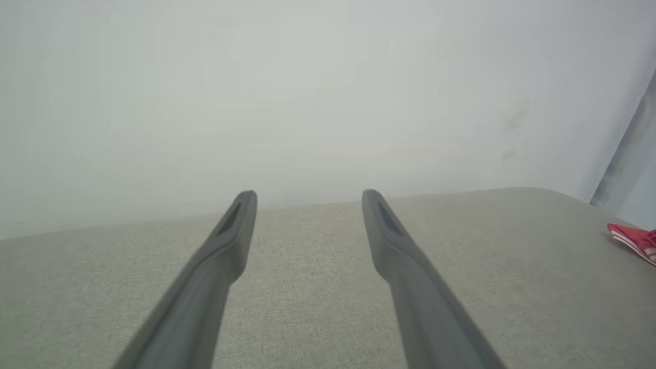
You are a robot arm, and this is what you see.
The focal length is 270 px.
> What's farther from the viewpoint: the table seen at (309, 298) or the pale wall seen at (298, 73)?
The pale wall.
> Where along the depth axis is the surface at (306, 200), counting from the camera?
Around 62.0 centimeters.
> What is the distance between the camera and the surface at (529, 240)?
Around 38.3 centimeters.
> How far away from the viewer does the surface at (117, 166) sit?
Around 47.8 centimeters.
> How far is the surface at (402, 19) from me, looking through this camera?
Around 51.8 centimeters.
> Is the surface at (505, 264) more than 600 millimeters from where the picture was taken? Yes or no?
No.
